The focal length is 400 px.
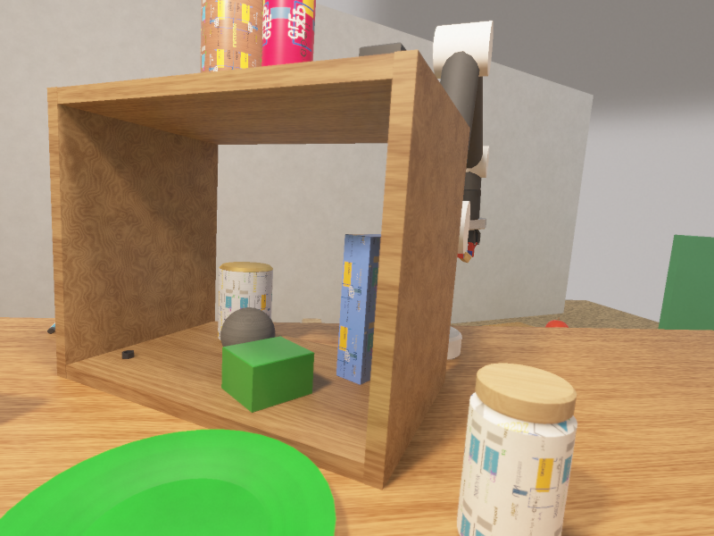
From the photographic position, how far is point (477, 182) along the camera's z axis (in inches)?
41.10

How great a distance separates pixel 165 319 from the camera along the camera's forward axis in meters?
0.58

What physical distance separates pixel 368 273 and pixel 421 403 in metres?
0.14

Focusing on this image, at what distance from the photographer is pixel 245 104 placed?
0.37 meters

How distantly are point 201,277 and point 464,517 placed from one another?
51.0cm

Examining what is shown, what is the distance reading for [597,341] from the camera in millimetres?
758

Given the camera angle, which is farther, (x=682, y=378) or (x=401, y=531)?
(x=682, y=378)

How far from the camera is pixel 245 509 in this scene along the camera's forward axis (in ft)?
0.90

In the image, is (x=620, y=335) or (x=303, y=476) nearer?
(x=303, y=476)

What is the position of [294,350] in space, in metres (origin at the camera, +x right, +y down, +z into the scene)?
(-0.065, 0.087, 0.421)

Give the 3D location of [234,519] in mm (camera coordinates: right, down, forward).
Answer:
(-81, 166, 265)

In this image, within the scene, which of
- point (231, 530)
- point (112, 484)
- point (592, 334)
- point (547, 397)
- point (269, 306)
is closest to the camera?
point (547, 397)

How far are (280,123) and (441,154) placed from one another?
0.19m

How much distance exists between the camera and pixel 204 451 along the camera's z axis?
1.054 ft

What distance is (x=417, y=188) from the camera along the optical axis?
0.990 feet

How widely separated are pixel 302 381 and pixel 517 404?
0.24 metres

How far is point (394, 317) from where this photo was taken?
0.29 metres
